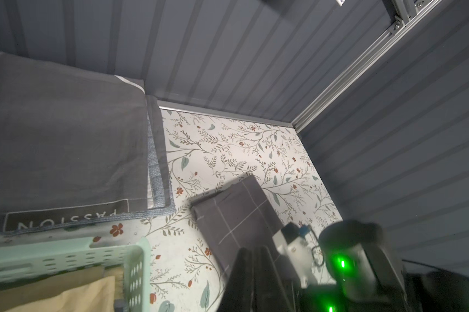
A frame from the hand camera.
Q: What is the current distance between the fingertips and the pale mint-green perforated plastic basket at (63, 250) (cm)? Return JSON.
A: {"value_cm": 19.1}
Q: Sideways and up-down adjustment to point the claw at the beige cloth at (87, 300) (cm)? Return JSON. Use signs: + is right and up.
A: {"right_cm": -15.9, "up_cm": -11.7}
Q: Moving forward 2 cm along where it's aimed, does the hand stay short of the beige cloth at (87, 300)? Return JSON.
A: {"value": true}
